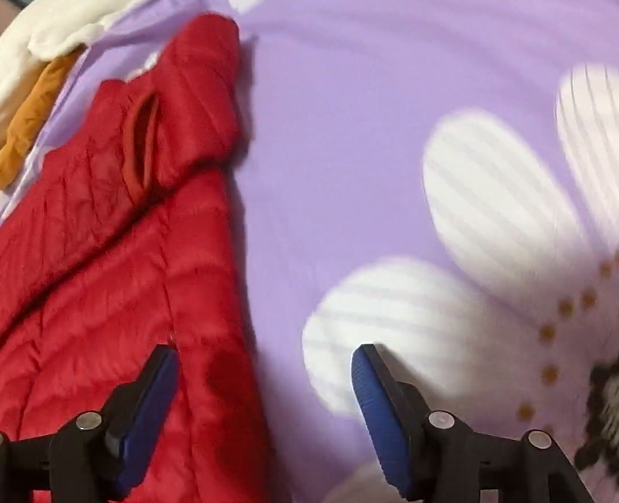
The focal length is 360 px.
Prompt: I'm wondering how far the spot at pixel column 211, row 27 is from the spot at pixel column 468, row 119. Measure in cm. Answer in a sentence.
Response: The segment joining the spot at pixel column 468, row 119 and the spot at pixel column 211, row 27 has a length of 21.3 cm.

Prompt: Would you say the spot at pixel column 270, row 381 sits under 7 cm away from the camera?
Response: no

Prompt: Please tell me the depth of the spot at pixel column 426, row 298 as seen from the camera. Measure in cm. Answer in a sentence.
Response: The spot at pixel column 426, row 298 is at a depth of 13.2 cm.

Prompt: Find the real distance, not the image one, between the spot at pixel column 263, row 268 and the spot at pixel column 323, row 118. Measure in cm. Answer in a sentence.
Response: As the crow flies, the spot at pixel column 263, row 268 to the spot at pixel column 323, row 118 is 9.5 cm.

